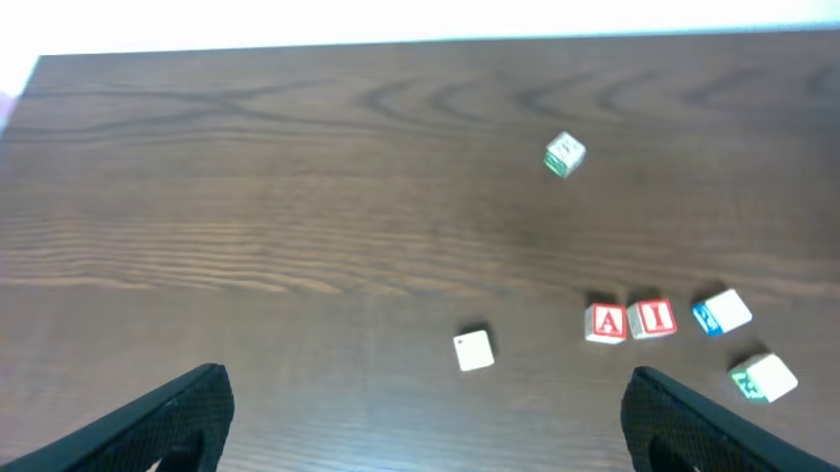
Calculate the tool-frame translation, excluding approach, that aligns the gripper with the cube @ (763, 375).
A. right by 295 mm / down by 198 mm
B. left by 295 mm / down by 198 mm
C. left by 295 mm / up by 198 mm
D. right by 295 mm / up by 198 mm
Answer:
A
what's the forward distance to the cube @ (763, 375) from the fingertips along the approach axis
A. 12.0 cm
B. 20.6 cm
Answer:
B
